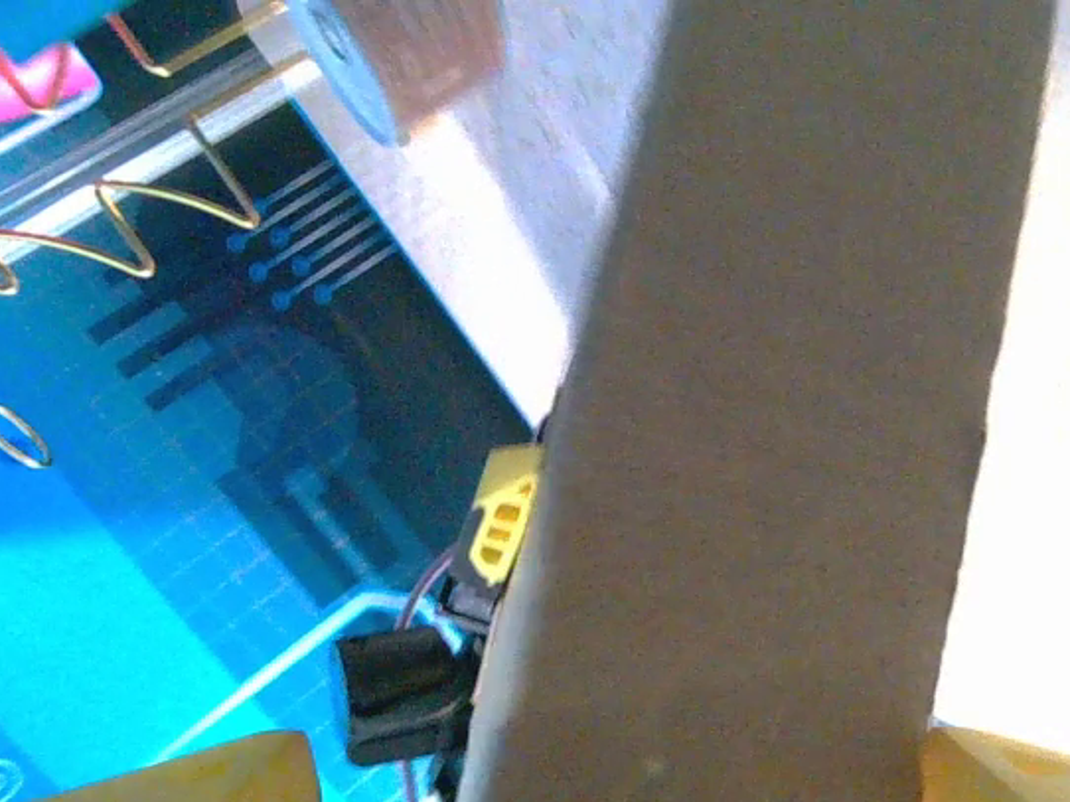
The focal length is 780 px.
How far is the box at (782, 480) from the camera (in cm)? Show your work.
Real span ≈ 5.1 cm
Edge pixels: (549, 439), (967, 513)
Apparent span = √((967 - 549)² + (513 - 439)²) = 424 px
Distance = focal length × real span / apparent span = 780 × 5.1 / 424 = 9.4 cm
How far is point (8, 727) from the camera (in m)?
0.757
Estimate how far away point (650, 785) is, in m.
0.081
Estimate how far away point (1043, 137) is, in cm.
16.1
